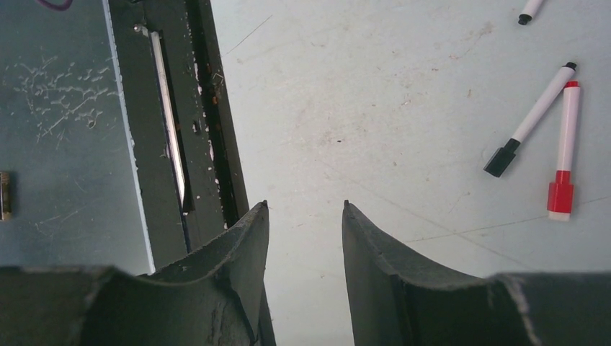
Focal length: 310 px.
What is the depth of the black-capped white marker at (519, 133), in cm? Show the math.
Actual span ≈ 10.5 cm
Opposite edges: (491, 174), (571, 62)
Span in the image = √((571 - 491)² + (174 - 62)²) = 138 px
Distance = focal length · actual span / span in the image = 310 · 10.5 / 138 = 23.6 cm
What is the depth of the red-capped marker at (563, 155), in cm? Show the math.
Actual span ≈ 11.0 cm
Opposite edges: (558, 219), (570, 82)
Span in the image = √((570 - 558)² + (219 - 82)²) = 138 px
Distance = focal length · actual span / span in the image = 310 · 11.0 / 138 = 24.7 cm
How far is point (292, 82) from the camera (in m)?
0.332
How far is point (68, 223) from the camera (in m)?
0.454
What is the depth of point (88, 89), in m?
0.431
